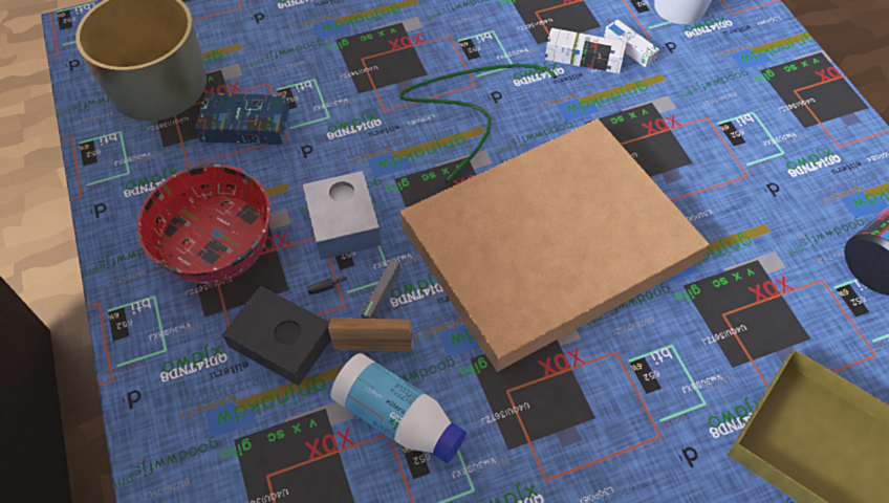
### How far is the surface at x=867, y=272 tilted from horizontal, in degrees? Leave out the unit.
90

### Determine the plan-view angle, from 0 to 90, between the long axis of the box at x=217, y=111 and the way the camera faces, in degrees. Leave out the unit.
86

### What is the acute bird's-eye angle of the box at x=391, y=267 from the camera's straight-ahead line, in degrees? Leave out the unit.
24

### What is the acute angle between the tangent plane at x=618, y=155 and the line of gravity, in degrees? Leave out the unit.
90

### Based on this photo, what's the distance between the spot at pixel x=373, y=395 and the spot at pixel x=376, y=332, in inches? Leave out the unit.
2.4

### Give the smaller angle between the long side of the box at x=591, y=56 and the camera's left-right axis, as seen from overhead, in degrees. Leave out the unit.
16

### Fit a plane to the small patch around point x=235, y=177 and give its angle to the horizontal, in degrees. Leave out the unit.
76

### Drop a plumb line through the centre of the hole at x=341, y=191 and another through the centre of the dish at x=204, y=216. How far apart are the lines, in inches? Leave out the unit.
5.1

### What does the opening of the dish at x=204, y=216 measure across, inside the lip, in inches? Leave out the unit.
4.6

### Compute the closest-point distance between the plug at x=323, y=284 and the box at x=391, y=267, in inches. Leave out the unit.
1.2

